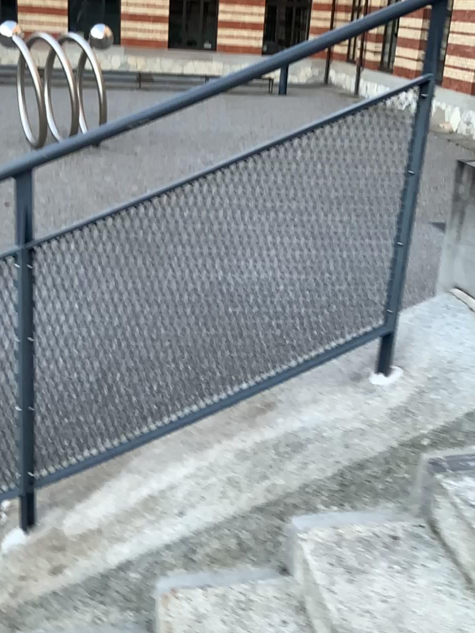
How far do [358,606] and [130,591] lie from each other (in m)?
0.56

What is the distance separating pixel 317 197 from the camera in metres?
1.96

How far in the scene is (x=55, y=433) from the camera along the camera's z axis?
2099 millimetres

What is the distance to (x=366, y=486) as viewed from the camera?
195 cm

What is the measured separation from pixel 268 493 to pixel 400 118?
3.16 feet

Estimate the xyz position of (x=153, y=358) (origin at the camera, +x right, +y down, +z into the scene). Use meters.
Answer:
(-0.21, 0.11, 2.04)

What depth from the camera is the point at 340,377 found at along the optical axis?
2.31 metres

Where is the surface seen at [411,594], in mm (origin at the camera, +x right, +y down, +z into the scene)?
(365, 581, 1712)

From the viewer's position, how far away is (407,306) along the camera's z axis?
7.84 feet

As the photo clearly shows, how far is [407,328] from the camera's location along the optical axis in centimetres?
228

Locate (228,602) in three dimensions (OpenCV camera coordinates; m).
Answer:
(-0.02, 0.65, 1.88)

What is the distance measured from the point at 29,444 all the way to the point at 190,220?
71cm

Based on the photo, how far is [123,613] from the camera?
1.94 m

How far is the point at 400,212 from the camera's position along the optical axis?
2.01 metres

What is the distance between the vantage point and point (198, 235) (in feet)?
6.37

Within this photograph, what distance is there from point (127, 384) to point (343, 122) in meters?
0.85

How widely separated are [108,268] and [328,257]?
1.81 ft
